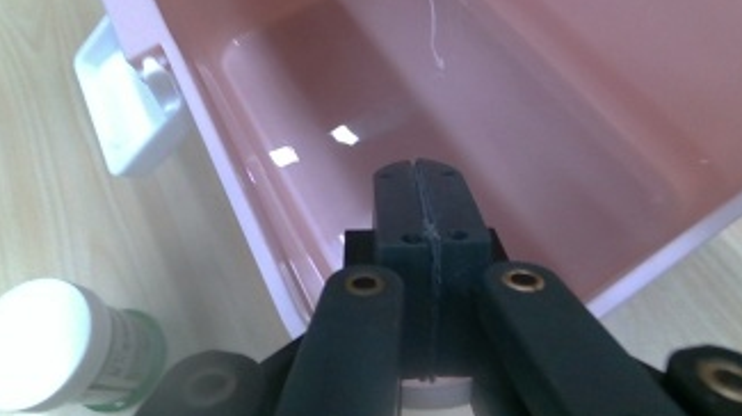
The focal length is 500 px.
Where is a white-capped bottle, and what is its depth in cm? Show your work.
Pixel: (58, 346)
Opposite edges: (65, 282), (65, 403)
Span in the image = 403 - 282 = 121 px
Physical span ≈ 3.7 cm
Depth = focal length · physical span / span in the image = 500 · 3.7 / 121 = 15.3 cm
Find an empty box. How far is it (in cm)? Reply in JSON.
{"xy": [523, 72], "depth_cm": 24.5}
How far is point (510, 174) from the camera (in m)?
0.223
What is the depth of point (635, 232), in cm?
20.6
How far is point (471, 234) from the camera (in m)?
0.081
